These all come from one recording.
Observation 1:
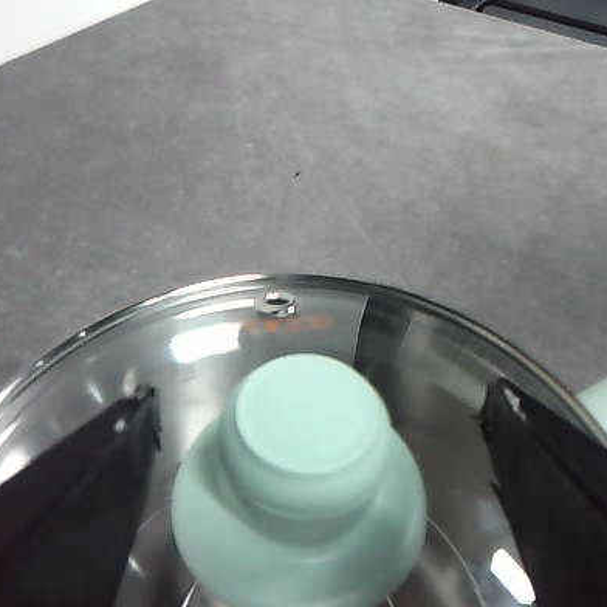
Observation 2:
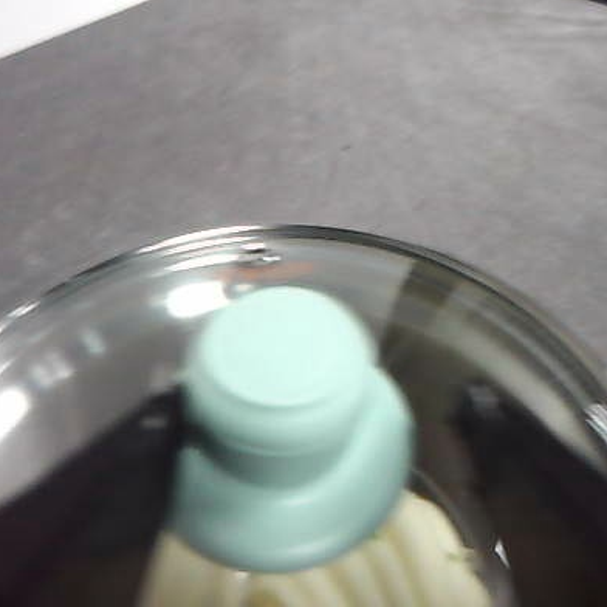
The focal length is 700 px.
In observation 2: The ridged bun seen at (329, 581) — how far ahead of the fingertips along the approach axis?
Ignoring sideways offset, the ridged bun seen at (329, 581) is ahead of the fingertips along the approach axis by 0.6 cm.
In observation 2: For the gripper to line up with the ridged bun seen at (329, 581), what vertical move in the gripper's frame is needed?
In the end effector frame, the vertical misalignment between the approach axis and the ridged bun seen at (329, 581) is 4.7 cm down.
